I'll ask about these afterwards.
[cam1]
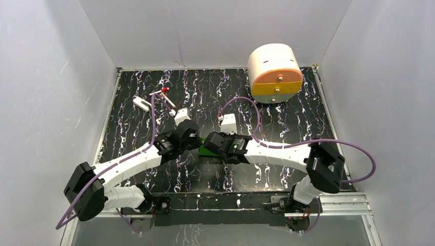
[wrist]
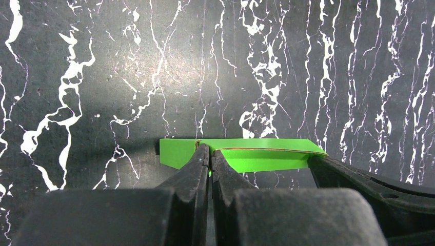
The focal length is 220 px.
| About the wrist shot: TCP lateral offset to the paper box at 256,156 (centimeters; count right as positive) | +3.7 |
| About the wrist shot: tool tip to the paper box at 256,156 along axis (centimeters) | 1.3 |
